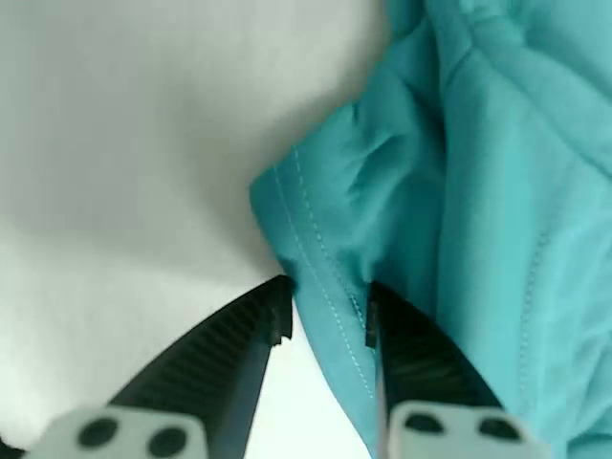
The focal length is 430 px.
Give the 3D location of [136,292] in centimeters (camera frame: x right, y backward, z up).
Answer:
(-5.1, -12.2, -1.8)

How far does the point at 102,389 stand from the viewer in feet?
0.468

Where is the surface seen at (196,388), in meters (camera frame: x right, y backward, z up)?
(-0.024, -0.086, -0.032)

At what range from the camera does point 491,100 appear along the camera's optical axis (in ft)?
0.295

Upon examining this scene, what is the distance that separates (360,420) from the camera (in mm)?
143

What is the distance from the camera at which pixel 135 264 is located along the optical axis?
0.384 feet

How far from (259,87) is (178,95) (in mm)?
17

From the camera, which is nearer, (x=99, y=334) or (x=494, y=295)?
(x=494, y=295)

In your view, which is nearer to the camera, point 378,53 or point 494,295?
point 378,53

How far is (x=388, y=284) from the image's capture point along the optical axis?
116 mm

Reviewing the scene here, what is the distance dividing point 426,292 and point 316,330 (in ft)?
0.109

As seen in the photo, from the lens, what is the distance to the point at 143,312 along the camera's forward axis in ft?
0.413

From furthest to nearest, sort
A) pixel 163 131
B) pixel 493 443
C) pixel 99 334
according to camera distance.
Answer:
pixel 99 334, pixel 163 131, pixel 493 443

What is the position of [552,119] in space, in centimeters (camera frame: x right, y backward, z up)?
(5.0, -9.2, 2.4)

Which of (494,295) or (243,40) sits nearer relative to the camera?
(243,40)

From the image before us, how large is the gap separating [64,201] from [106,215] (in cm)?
1.1

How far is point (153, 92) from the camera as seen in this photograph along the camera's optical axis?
9.2 cm

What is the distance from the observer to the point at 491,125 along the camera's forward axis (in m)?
0.091

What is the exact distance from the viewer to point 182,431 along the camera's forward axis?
0.072 metres

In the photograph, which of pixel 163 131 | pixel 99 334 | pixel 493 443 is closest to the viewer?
pixel 493 443

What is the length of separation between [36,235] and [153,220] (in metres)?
0.034

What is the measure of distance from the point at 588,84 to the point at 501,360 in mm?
71

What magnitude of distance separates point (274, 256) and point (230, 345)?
0.086ft
